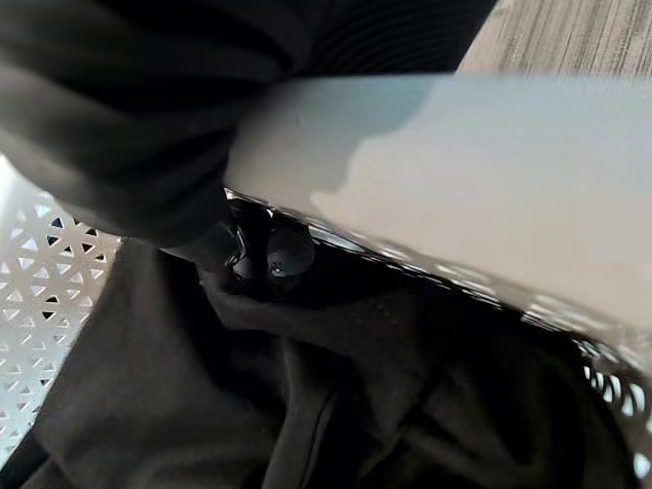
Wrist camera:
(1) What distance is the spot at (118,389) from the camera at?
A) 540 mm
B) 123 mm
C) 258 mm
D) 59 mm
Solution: B)
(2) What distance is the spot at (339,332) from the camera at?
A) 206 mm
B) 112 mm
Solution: B)
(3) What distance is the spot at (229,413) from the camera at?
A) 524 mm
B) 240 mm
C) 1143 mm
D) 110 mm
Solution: D)
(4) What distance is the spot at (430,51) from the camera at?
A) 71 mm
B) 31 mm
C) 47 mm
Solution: A)
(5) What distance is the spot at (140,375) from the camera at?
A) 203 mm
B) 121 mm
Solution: B)
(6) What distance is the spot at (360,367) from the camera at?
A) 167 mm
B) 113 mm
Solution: B)
